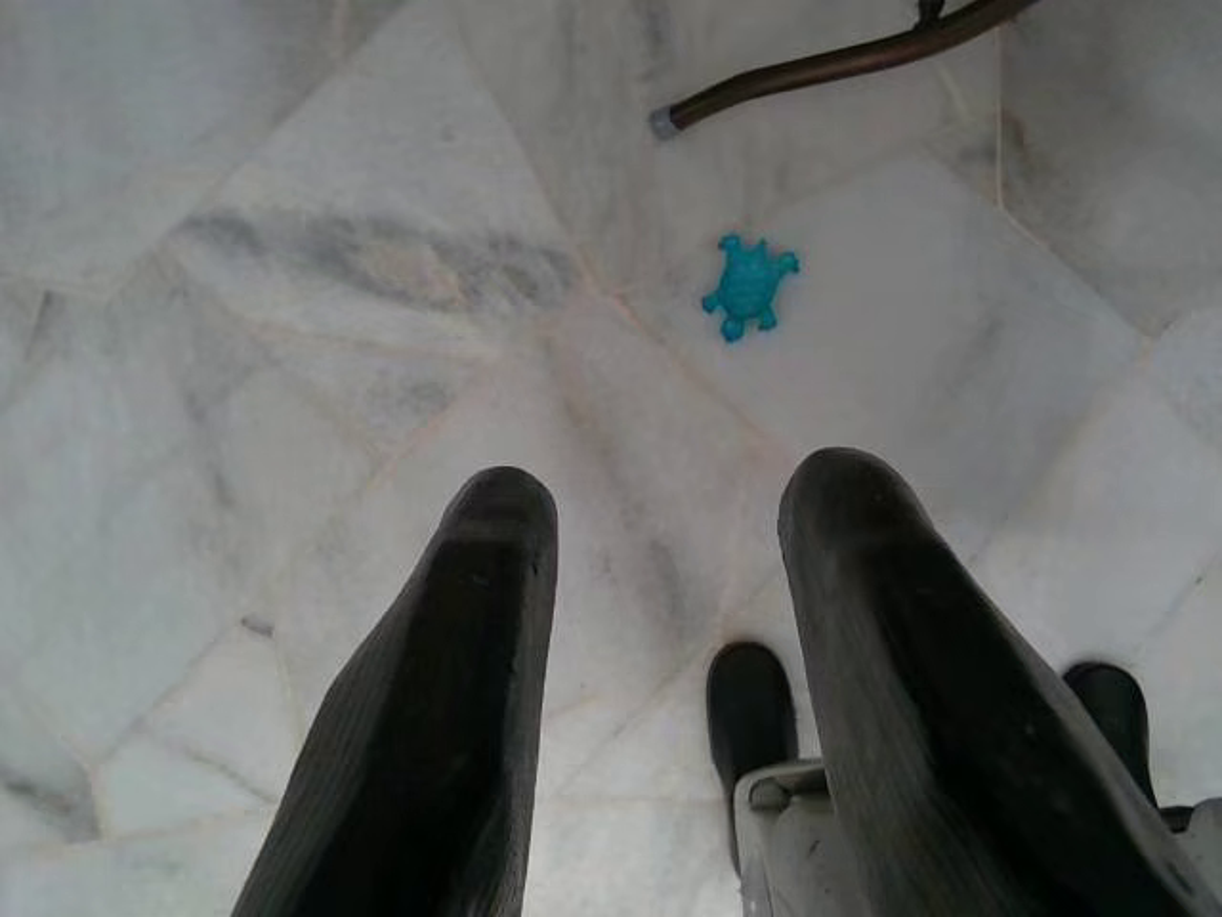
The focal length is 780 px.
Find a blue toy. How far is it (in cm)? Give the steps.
Pixel: (753, 276)
Edges: (734, 341), (764, 240)
Span in pixels = √((764 − 734)² + (341 − 240)²) = 105 px
Real span ≈ 9.4 cm
Depth = focal length × real span ÷ span in pixels = 780 × 9.4 ÷ 105 = 69.8 cm
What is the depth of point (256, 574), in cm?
69.8
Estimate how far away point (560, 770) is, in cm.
65.5
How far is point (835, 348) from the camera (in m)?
0.671
